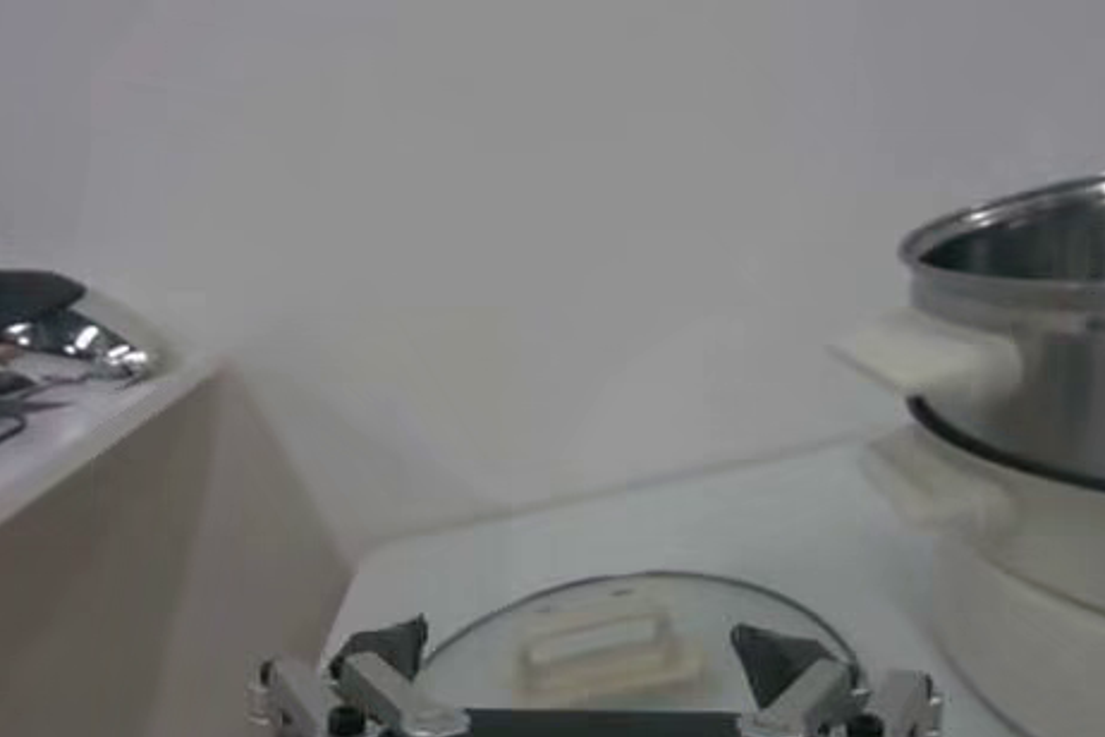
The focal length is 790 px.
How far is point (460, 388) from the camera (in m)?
0.679
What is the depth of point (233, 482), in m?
0.710
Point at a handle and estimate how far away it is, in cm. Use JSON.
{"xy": [924, 355], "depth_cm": 30.5}
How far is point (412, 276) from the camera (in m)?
0.645
